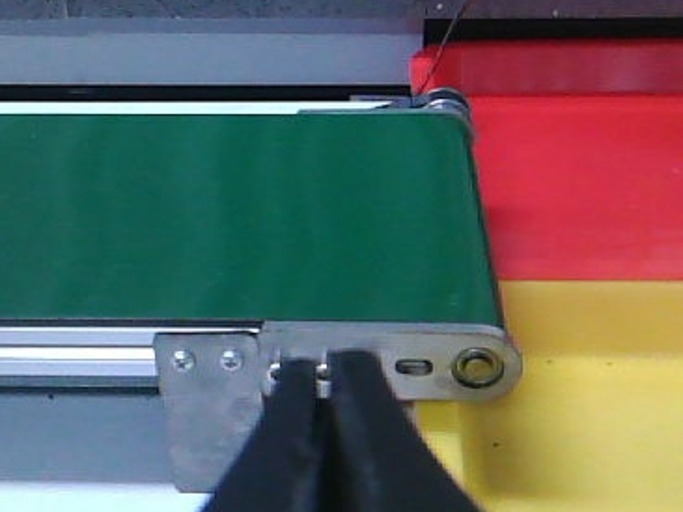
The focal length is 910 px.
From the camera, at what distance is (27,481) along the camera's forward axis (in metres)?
0.341

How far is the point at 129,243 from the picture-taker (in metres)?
0.333

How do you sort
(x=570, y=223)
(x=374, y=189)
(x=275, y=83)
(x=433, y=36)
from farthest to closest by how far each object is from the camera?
(x=275, y=83) → (x=433, y=36) → (x=570, y=223) → (x=374, y=189)

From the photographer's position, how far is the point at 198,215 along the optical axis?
1.136ft

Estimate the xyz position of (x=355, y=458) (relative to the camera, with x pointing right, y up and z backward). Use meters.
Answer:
(0.001, -0.019, -0.090)

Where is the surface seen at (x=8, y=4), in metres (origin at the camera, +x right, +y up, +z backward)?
(-0.206, 0.155, -0.555)

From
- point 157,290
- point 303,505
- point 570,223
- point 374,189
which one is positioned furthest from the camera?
point 570,223

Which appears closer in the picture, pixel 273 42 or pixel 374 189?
pixel 374 189

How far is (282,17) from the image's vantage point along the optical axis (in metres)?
0.544

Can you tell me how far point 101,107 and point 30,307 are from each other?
0.310 meters

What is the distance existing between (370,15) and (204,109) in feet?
0.401

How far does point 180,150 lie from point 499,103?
24.0 cm

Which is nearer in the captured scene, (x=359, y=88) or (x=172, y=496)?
(x=172, y=496)

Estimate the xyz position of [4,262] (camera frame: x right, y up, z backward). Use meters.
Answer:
(-0.120, -0.002, -0.326)

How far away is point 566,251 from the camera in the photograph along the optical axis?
432mm

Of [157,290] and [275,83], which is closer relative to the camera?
[157,290]

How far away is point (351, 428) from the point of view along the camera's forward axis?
95mm

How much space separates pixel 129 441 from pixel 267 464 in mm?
282

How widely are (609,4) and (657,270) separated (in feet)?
0.720

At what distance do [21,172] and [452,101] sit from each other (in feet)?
0.625

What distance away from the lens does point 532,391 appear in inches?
13.92

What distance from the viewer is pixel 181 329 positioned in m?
0.294

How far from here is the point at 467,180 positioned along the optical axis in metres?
0.359
